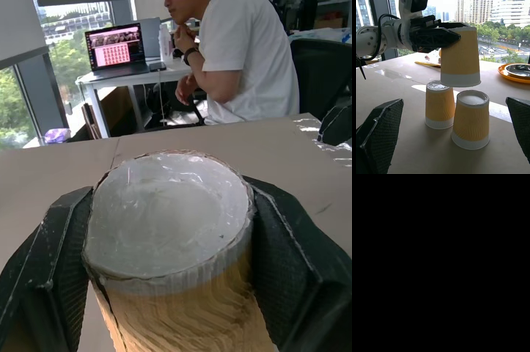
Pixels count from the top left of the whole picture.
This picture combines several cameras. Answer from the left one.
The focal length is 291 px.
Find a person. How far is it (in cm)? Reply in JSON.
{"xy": [232, 59], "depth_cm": 84.7}
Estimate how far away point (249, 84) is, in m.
0.885
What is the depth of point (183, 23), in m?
0.977
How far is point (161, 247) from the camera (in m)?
0.075
